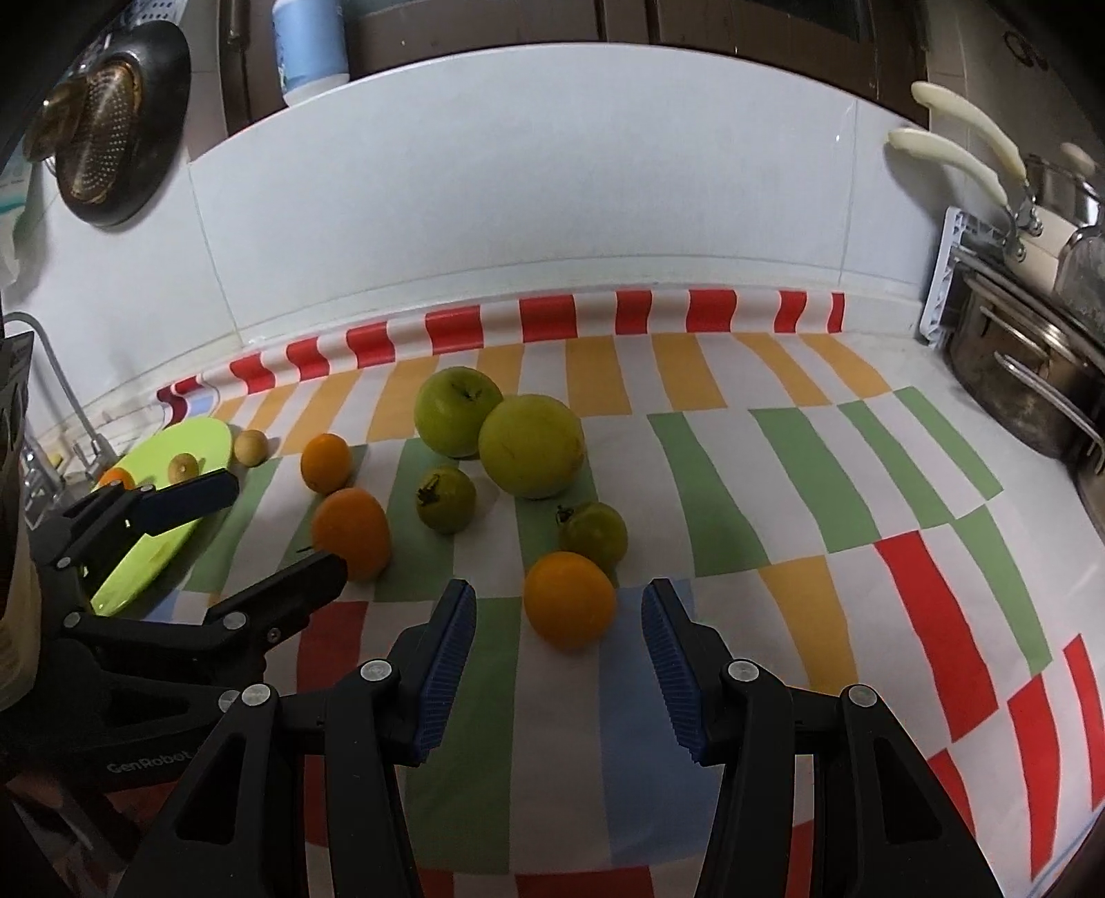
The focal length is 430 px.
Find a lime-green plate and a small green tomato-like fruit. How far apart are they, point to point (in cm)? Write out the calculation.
Lime-green plate: pixel (205, 438), depth ≈ 26.2 cm
Small green tomato-like fruit: pixel (447, 490), depth ≈ 18.6 cm
Offset in the image plane ≈ 24.6 cm
Depth offset = 26.2 - 18.6 = 7.6 cm
Total distance = √(offset in the image plane² + depth offset²) = √(24.6² + 7.6²) = 25.7 cm
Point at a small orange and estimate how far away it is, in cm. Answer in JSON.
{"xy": [328, 459], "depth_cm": 21.4}
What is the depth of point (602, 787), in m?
0.113
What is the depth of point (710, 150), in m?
0.246
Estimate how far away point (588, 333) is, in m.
0.333
